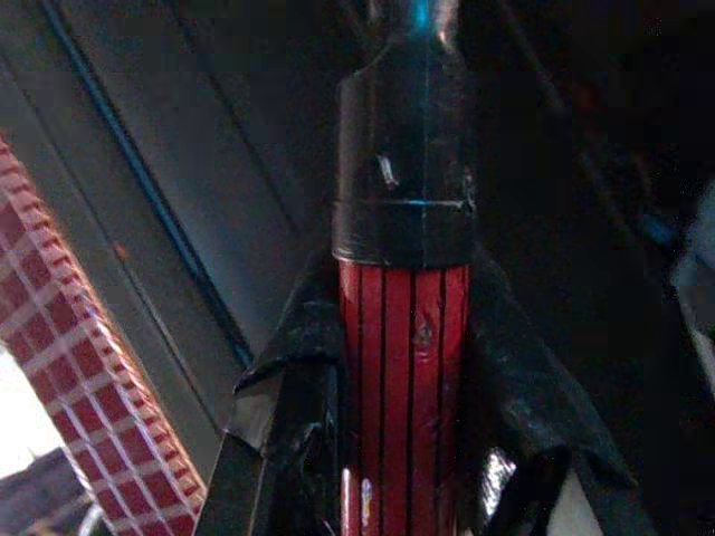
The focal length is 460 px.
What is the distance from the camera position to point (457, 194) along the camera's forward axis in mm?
62

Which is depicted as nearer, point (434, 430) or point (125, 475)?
point (434, 430)

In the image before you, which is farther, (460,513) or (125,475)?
(125,475)

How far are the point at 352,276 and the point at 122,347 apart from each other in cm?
42.3

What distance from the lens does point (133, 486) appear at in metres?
0.434

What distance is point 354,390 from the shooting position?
0.231 ft

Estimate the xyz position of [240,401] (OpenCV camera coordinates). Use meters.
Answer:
(-0.016, 0.018, 0.062)

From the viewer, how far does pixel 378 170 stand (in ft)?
0.203

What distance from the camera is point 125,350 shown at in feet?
1.386

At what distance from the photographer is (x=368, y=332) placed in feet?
0.220

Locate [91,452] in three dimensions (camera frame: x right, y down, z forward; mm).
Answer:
(-266, 186, 449)

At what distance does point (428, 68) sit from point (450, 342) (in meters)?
0.038

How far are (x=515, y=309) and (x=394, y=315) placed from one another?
20 mm

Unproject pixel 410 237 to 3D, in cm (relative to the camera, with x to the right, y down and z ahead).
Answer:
(0.7, -0.4, 6.1)

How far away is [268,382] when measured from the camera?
6.2 cm

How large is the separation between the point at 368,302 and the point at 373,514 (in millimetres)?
36

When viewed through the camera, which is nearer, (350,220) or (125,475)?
(350,220)

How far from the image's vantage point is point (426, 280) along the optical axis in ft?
0.208

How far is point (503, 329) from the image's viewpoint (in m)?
0.066
